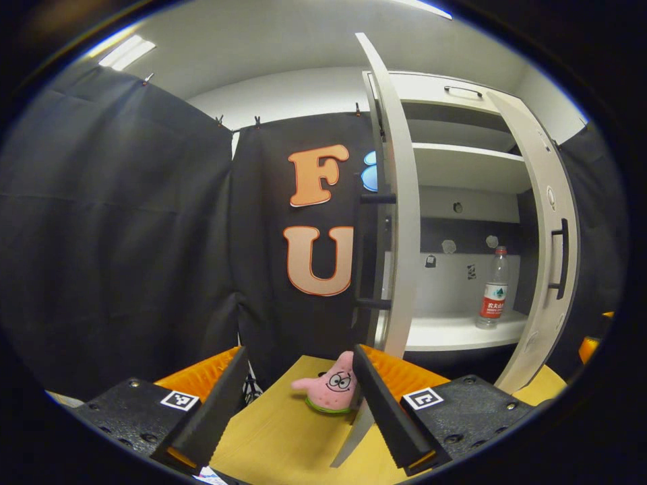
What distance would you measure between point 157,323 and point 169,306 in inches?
3.38

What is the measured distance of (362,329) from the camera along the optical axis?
0.793 meters

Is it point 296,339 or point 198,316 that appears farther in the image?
point 296,339

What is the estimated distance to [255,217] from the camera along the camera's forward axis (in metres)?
0.893

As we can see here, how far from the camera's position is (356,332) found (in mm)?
799

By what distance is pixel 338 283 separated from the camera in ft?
2.699

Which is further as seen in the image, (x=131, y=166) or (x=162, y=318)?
(x=162, y=318)

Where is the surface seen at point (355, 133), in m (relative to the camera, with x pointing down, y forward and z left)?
(-0.552, 0.842, -0.154)

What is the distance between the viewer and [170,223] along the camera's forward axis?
589mm

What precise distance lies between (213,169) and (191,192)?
0.616 feet

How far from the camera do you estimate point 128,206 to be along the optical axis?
16.66 inches

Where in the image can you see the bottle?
[494, 288]

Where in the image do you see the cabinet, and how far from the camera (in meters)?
(466, 334), 0.373 meters

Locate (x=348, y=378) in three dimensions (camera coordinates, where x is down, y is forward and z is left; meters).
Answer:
(0.399, 0.456, -0.076)

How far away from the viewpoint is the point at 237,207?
88.9 cm

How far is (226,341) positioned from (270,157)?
3.179 feet

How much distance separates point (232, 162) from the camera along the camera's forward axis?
928 millimetres

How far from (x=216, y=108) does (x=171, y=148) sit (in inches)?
34.10

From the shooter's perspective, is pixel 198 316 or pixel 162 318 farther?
pixel 198 316
